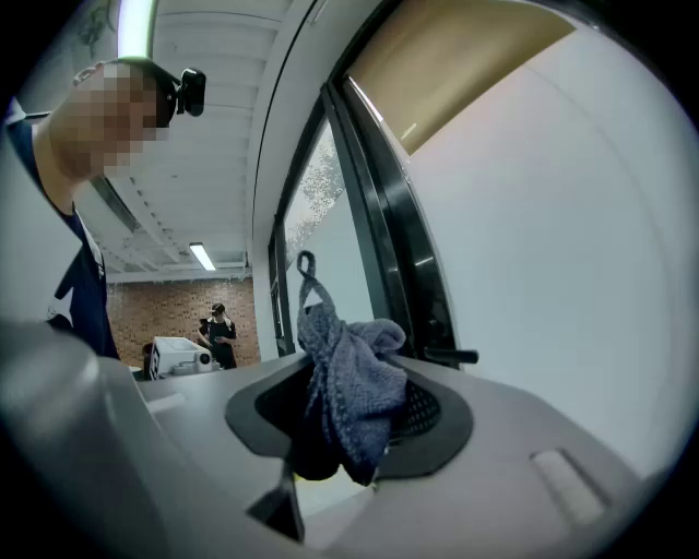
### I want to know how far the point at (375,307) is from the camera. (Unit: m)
0.43

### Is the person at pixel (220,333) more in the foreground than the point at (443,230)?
no

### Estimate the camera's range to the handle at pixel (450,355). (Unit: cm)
25

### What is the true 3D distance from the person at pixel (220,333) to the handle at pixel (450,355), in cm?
268

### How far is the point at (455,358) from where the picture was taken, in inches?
9

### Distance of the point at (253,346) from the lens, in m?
3.15

